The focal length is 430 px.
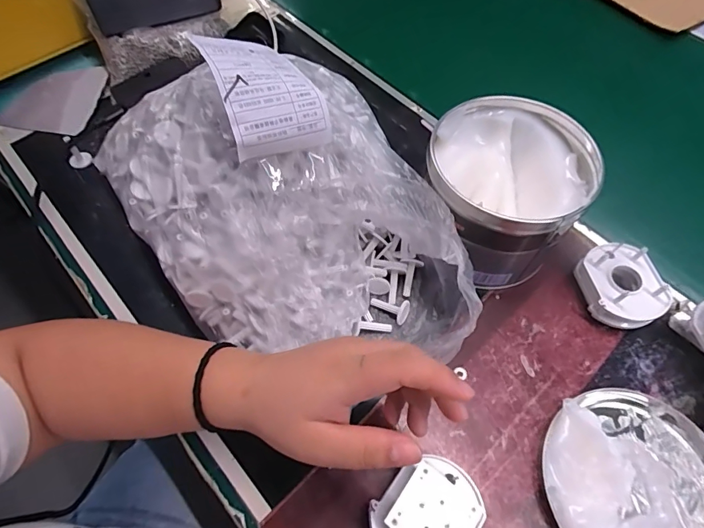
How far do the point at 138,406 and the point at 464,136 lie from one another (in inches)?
12.72

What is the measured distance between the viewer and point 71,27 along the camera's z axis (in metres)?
0.483

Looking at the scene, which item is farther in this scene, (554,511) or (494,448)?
(494,448)

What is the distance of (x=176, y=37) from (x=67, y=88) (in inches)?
5.81

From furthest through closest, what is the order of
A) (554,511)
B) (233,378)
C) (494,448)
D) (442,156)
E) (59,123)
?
1. (59,123)
2. (442,156)
3. (494,448)
4. (554,511)
5. (233,378)

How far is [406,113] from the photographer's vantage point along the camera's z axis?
487 millimetres

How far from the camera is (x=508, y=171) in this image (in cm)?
37.4

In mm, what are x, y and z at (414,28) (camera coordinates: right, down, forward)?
(118, -445, 807)

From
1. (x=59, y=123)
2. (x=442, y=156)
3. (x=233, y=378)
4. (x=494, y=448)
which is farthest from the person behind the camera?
(x=59, y=123)

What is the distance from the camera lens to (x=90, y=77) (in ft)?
1.605

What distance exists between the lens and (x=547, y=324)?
1.185ft

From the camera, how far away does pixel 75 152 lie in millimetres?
430

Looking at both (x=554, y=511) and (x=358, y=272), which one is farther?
(x=358, y=272)

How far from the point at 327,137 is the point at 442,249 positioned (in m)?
0.119

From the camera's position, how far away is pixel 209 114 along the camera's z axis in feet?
0.987

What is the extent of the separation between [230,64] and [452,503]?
12.24 inches

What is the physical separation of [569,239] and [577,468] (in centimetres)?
20.5

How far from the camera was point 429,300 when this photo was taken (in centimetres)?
36.6

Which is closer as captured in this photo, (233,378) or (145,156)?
(233,378)

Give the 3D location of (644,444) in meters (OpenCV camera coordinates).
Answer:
(0.216, 0.134, 0.317)

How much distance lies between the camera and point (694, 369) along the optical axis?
0.346m

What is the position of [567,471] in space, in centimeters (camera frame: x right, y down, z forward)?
(14.7, 14.1, 29.1)

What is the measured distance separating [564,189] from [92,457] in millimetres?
691
